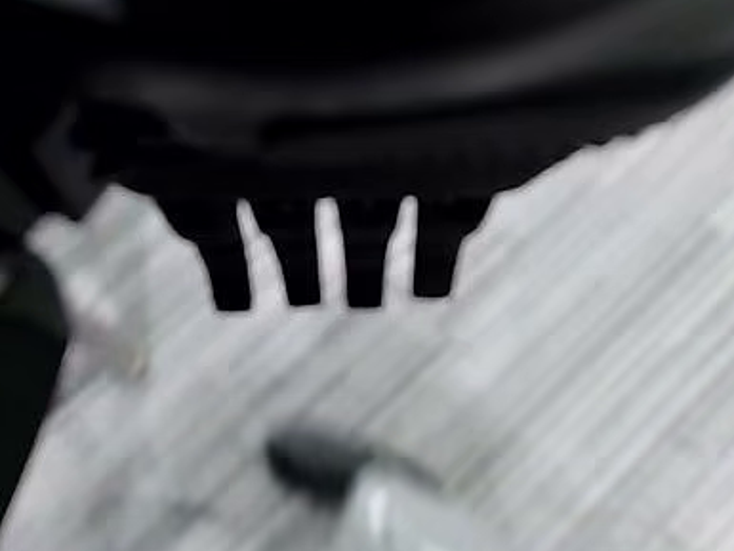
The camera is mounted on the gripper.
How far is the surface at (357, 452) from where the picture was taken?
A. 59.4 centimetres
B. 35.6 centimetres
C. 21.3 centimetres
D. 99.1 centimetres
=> A
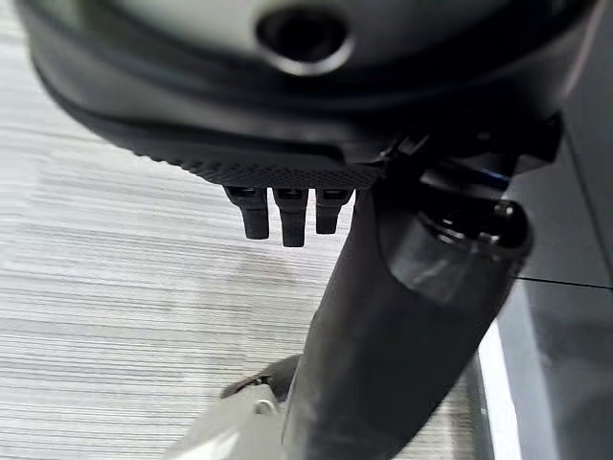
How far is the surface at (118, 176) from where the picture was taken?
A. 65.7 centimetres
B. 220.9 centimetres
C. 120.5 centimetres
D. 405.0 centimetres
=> A
